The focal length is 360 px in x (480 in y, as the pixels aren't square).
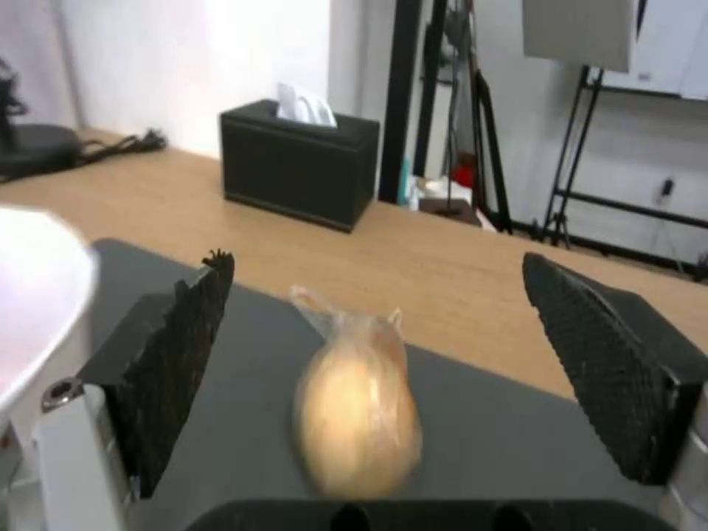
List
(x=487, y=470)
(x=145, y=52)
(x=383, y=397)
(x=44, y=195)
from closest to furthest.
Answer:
(x=383, y=397) → (x=487, y=470) → (x=44, y=195) → (x=145, y=52)

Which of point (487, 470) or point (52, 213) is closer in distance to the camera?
point (487, 470)

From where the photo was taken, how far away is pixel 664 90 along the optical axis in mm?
2074

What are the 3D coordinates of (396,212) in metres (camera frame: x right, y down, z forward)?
(0.066, -0.059, 0.556)

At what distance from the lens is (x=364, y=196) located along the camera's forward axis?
1.705 ft

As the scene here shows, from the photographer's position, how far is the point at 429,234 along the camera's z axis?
50.9 centimetres

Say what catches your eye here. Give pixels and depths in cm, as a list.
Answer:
- bag [358, 413]: 19.7 cm

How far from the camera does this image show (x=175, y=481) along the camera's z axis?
0.219 meters

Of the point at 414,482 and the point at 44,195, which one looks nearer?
the point at 414,482

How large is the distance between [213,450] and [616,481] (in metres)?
0.276

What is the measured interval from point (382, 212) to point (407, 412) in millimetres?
367

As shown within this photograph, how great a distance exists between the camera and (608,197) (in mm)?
2523

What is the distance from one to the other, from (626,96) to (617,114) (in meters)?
0.091

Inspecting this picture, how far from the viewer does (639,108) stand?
2.289m

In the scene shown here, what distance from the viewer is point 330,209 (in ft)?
1.584

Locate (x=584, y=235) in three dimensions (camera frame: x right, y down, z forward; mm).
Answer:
(1703, -151, 2618)

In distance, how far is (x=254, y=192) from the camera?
20.11 inches

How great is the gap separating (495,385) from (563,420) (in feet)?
0.174
